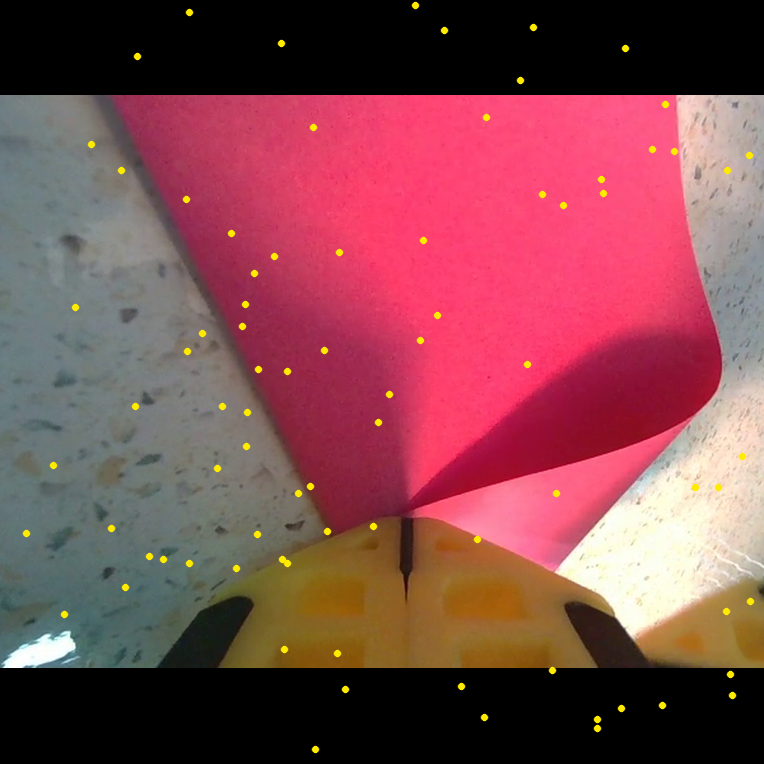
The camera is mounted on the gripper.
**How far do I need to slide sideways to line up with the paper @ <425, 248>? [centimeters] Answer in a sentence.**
With respect to the gripper tips, the lateral displacement of the paper @ <425, 248> is 0.2 cm to the right.

